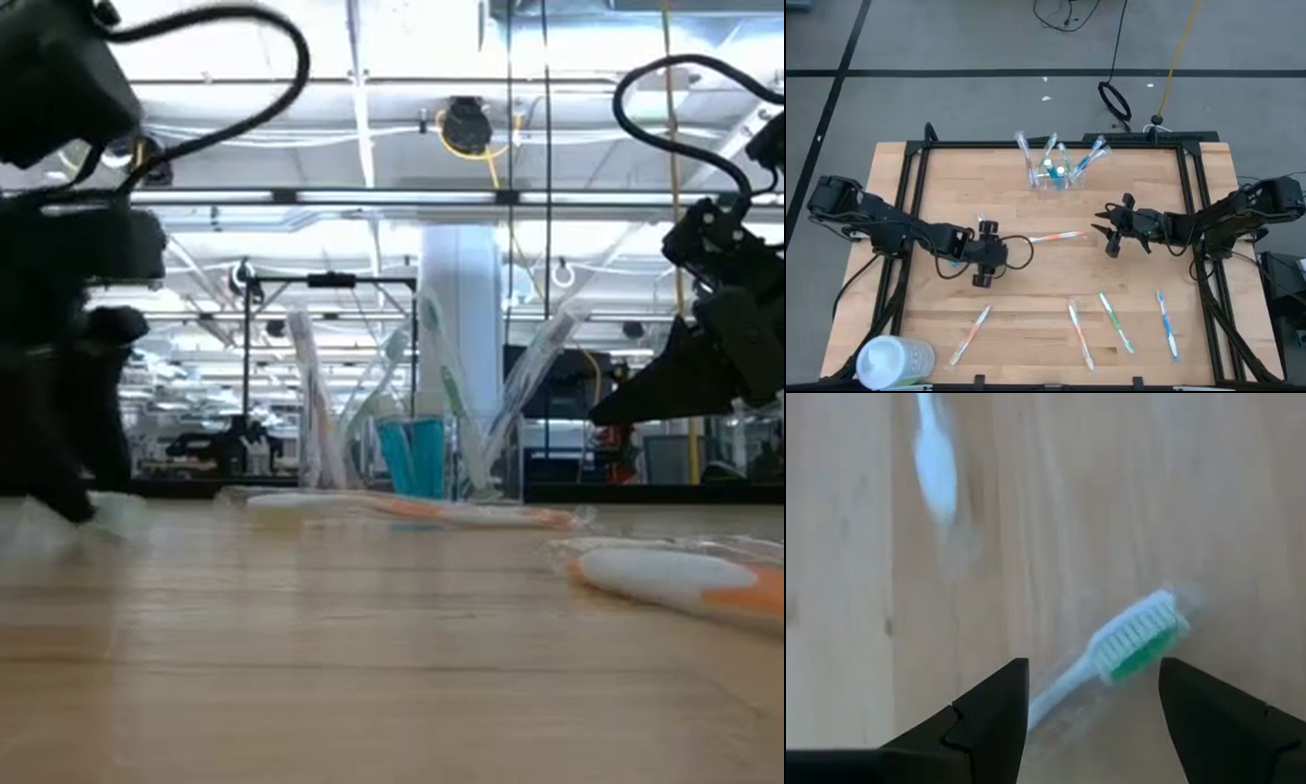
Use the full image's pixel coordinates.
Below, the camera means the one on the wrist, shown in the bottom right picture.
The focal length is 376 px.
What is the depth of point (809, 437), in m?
0.170
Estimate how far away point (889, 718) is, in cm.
14.0
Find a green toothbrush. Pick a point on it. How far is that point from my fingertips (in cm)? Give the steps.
Where the fingertips would meet: pixel (1093, 670), depth ≈ 11.0 cm
Green toothbrush: pixel (1119, 650), depth ≈ 11.6 cm
Ahead = object depth - fingertip depth = 11.6 - 11.0 = 0.6 cm
Right of the fingertips ≈ 0.9 cm
Down from the fingertips ≈ -0.5 cm
Total distance = √(ahead² + right² + down²) = √(0.6² + 0.9² + (-0.5)²) = 1.2 cm
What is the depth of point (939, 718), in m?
0.070
